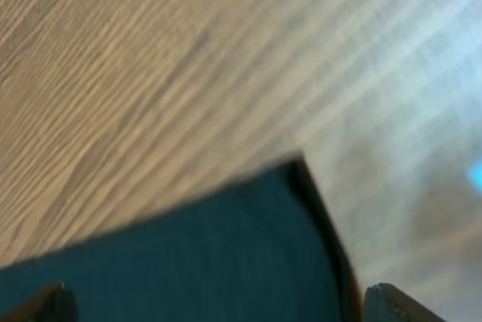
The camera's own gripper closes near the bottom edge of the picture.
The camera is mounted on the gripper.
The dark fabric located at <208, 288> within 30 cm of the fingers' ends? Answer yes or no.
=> yes
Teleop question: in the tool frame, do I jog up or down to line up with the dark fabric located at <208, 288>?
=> down
